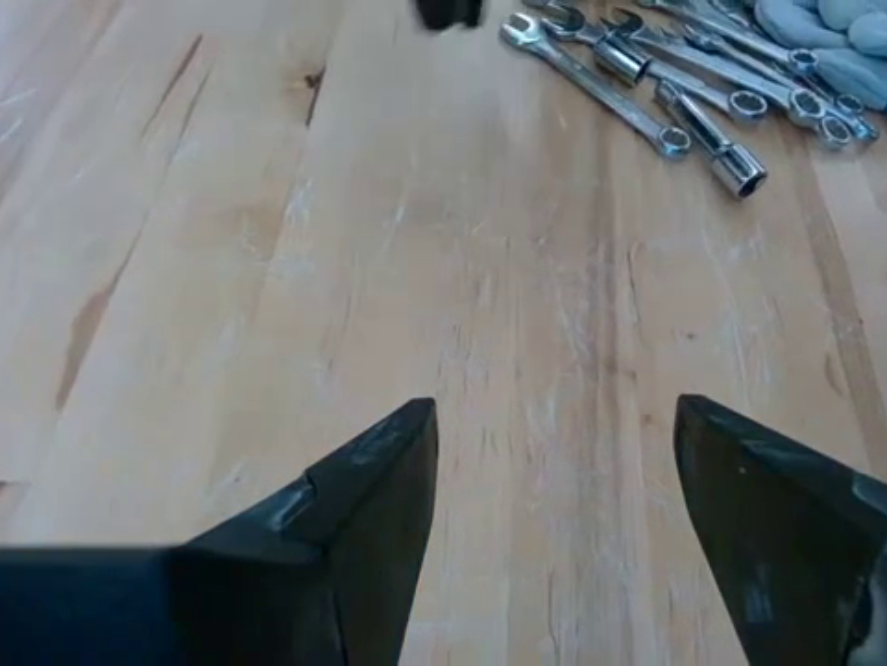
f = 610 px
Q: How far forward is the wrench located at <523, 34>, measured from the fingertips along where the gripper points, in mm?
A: 228 mm.
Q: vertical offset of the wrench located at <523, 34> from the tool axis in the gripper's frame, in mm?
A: 87 mm up.
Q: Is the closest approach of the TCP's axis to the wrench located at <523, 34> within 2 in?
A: No.
